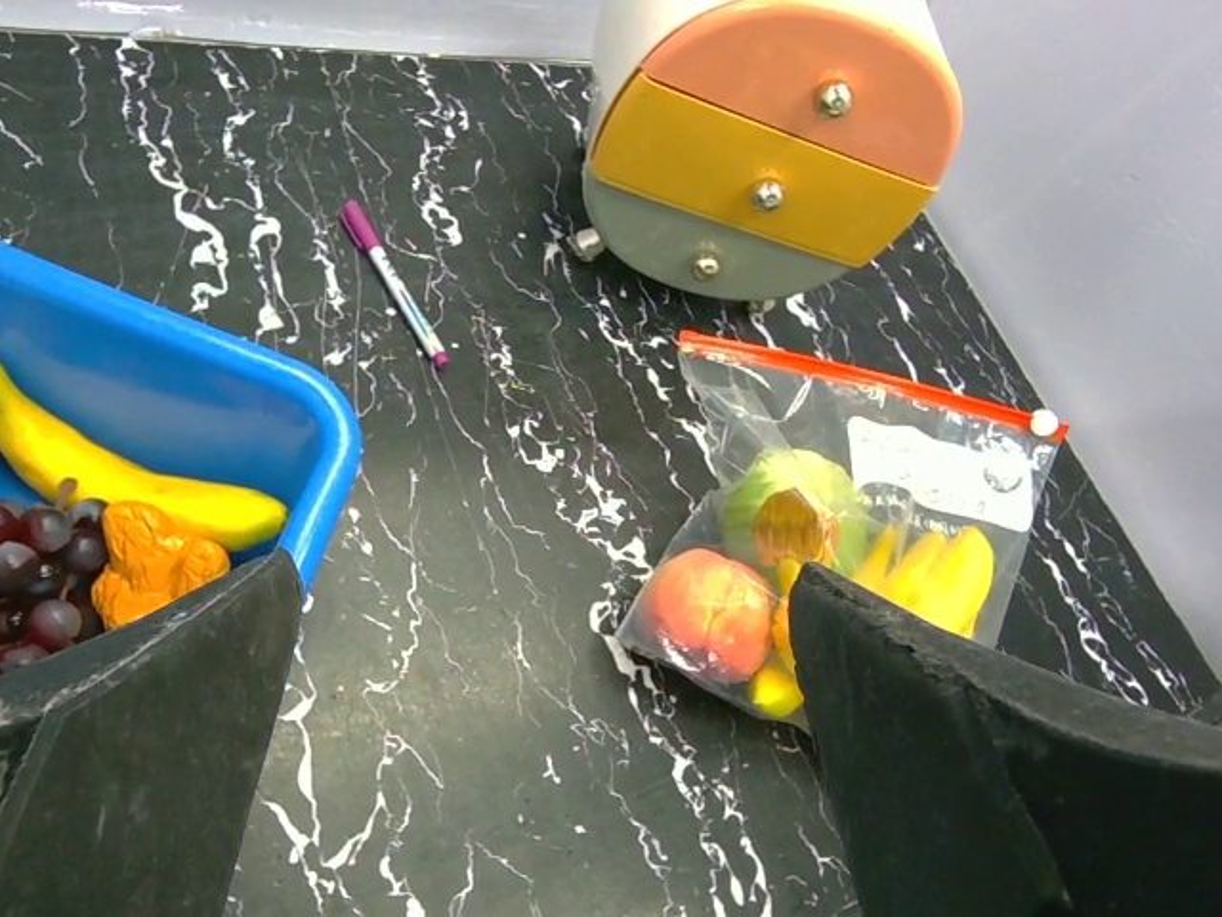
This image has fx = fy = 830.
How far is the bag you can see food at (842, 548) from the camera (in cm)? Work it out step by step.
Real span ~ 20.6 cm
Edge pixels: (691, 514), (1013, 588)
Span in the image = sqrt((1013 - 691)**2 + (588 - 514)**2) = 330 px
Depth = focal length * real span / span in the image = 830 * 20.6 / 330 = 51.8 cm
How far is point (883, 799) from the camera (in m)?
0.105
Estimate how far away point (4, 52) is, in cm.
54.5
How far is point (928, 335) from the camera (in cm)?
76.1
